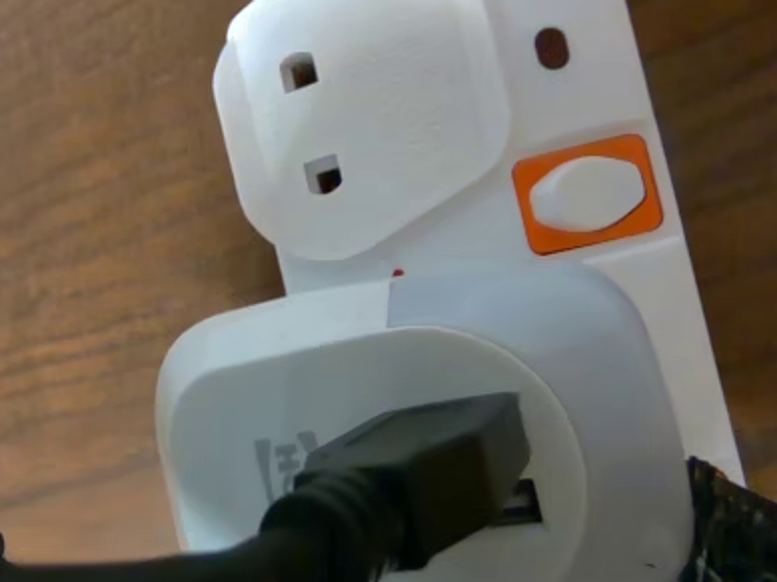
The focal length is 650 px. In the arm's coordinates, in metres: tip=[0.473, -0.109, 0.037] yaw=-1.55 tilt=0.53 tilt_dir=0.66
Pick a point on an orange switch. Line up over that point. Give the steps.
Orange switch: pixel (586, 193)
Spot straight below the gripper: (378, 473)
Offset right in the image ~ 0.039 m
Offset up in the image ~ 0.053 m
Image right, in the arm's axes = (cos(yaw), sin(yaw)) = (cos(-1.55), sin(-1.55)) = (0.021, -1.000)
Image up, in the arm's axes = (-sin(yaw), cos(yaw)) = (1.000, 0.021)
Move = offset right * image right + offset up * image up = 0.039 * (0.021, -1.000) + 0.053 * (1.000, 0.021) = (0.054, -0.038) m
Target = tip + move = (0.473, -0.109) + (0.054, -0.038) = (0.527, -0.147) m
Distance to move = sqrt(0.054**2 + (-0.038)**2) = 0.066 m
Lined up already (within 0.02 m)? 0.066 >= 0.02, so no
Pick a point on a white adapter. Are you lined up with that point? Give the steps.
White adapter: pixel (312, 381)
Spot straight below the gripper: (378, 473)
Offset right in the image ~ 0.007 m, ignoring height (the point only appears left of the landing spot because of the viewpoint)
Offset up in the image ~ 0.027 m
Image right, in the arm's axes = (cos(yaw), sin(yaw)) = (cos(-1.55), sin(-1.55)) = (0.021, -1.000)
Image up, in the arm's axes = (-sin(yaw), cos(yaw)) = (1.000, 0.021)
Move = offset right * image right + offset up * image up = 0.007 * (0.021, -1.000) + 0.027 * (1.000, 0.021) = (0.027, -0.006) m
Target = tip + move = (0.473, -0.109) + (0.027, -0.006) = (0.500, -0.115) m
Distance to move = sqrt(0.027**2 + (-0.006)**2) = 0.028 m
Lined up (within 0.02 m)? 0.028 >= 0.02, so no
